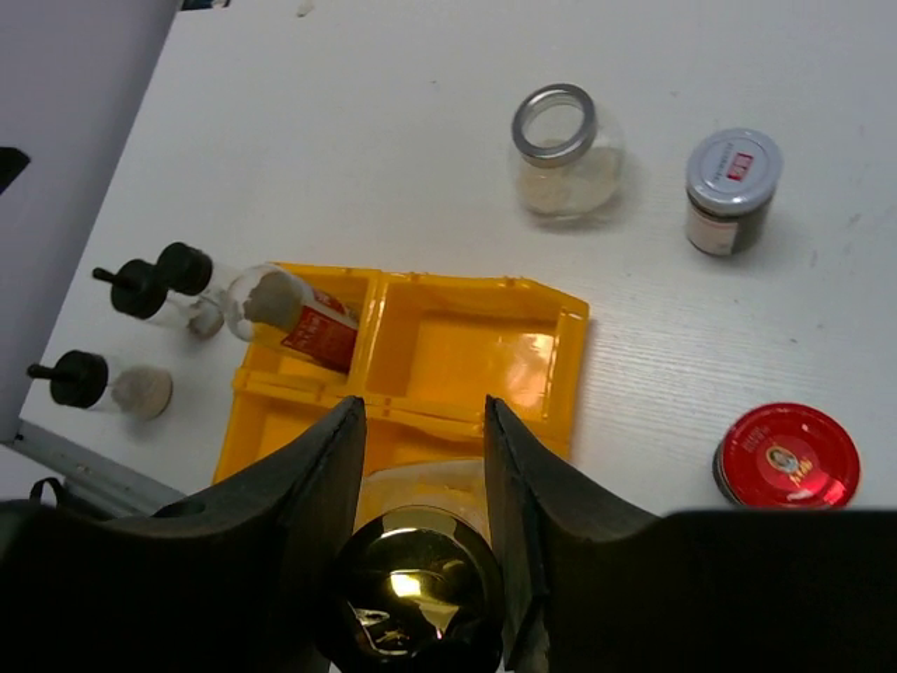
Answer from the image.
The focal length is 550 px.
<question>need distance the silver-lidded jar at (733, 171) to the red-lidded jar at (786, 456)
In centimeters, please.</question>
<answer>20.4 centimeters</answer>
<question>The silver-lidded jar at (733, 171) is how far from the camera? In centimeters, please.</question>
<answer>38.6 centimeters</answer>
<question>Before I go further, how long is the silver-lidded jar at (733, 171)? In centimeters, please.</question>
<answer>10.3 centimeters</answer>
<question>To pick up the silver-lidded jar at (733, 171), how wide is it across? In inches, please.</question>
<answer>2.4 inches</answer>
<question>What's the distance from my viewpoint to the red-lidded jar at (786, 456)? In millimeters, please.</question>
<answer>300 millimeters</answer>
